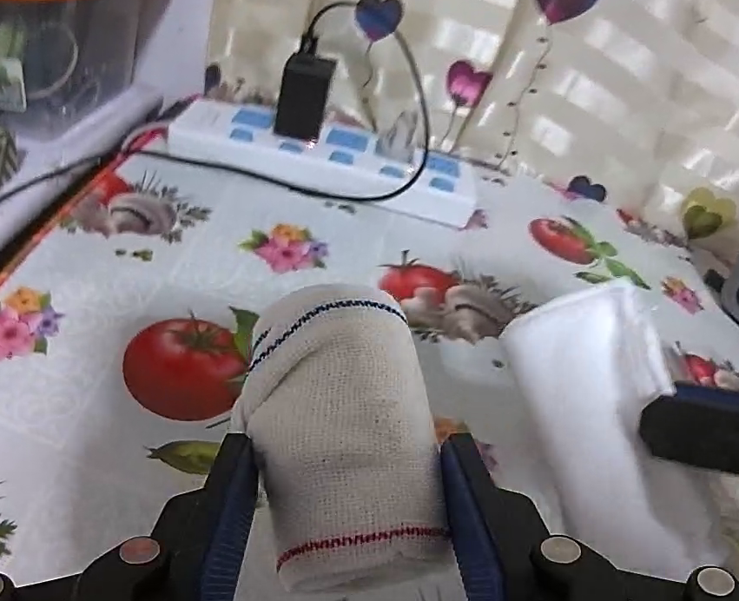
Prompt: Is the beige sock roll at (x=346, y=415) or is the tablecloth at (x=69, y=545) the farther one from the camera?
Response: The tablecloth.

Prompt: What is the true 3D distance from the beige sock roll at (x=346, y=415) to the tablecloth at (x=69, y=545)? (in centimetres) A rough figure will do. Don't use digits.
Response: Sixteen centimetres.

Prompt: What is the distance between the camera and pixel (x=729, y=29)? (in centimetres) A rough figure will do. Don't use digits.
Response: Thirty-nine centimetres.

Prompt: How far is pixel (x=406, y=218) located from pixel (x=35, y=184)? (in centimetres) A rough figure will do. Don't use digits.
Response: Thirty centimetres.

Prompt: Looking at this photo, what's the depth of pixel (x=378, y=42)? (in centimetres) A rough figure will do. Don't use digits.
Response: Forty-six centimetres.

